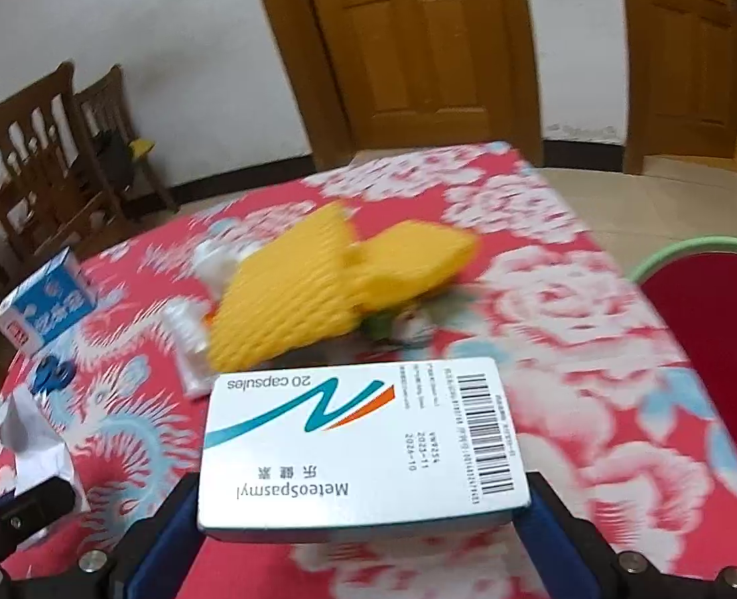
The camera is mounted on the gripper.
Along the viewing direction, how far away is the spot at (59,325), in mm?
339 millimeters
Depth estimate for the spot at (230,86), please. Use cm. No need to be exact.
161 centimeters
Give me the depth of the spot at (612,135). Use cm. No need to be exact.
135 centimeters
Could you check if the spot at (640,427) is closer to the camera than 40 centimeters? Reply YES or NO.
YES
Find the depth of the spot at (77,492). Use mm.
141 millimeters
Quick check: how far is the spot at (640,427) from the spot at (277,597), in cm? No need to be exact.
17 centimeters
